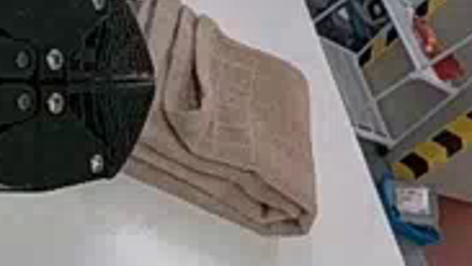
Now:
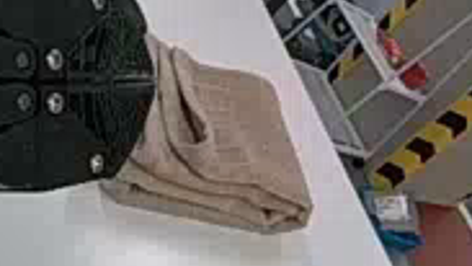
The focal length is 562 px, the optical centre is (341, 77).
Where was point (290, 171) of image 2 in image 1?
[299, 167]
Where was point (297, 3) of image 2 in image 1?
out of view
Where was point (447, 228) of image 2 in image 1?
[467, 225]
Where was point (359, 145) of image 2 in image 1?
[385, 133]
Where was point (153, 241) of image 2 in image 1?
[143, 240]
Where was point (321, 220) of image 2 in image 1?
[336, 224]
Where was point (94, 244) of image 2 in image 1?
[73, 241]
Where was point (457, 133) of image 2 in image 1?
out of view
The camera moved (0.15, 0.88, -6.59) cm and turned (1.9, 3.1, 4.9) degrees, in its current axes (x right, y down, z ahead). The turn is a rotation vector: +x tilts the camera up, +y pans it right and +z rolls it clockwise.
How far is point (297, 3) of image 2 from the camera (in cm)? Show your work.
In image 1: out of view, so can't triangulate
Depth by eye ~ 328.3 cm
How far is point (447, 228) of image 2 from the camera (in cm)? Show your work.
In image 1: (467, 225)
Lens distortion: small
With the camera's turn undone = (467, 225) rotated by (-1.9, -3.1, -4.9) degrees = (449, 233)
Disparity in y = 233 - 228 = 5 px, too small to triangulate
Depth by eye ~ 294.2 cm
